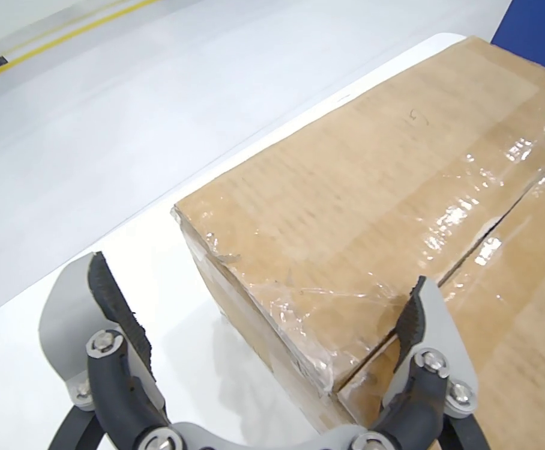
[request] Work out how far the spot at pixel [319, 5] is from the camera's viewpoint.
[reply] Its depth is about 232.6 cm.
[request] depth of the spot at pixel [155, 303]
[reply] Its depth is about 29.1 cm.
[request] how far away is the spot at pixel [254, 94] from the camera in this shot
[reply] Around 169.0 cm.
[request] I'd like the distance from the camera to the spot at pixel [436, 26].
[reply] I'd say 216.1 cm.
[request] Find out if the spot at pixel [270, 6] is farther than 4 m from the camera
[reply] No
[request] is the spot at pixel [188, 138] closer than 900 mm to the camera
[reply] No
